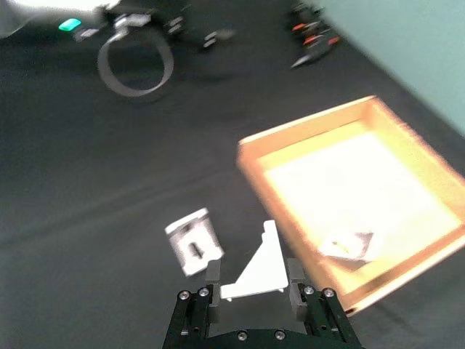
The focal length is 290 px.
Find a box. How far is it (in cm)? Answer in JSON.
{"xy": [346, 166], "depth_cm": 36.0}
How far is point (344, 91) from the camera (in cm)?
44.7
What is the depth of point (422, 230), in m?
0.319
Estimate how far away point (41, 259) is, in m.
0.268
